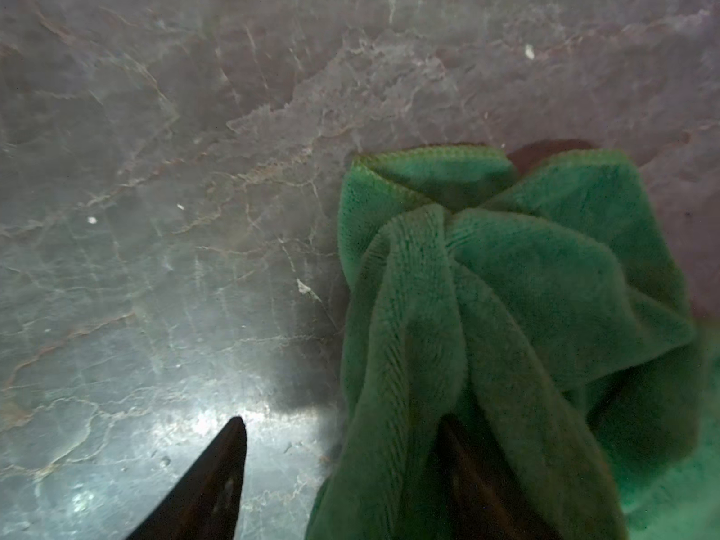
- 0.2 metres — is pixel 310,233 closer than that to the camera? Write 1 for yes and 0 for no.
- 1
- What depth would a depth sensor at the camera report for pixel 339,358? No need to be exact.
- about 0.14 metres
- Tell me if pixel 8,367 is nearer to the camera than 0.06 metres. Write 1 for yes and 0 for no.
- 0
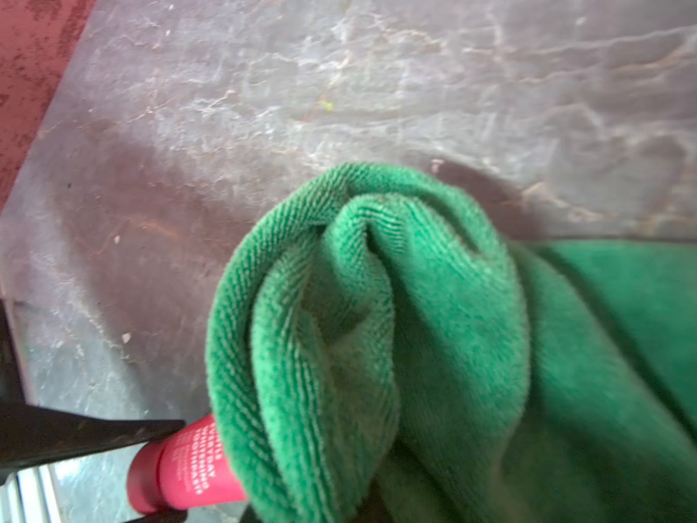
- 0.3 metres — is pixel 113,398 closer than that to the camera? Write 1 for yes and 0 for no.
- 1
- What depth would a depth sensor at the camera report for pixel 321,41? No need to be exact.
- about 0.16 metres
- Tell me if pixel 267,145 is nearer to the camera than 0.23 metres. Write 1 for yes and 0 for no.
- 1
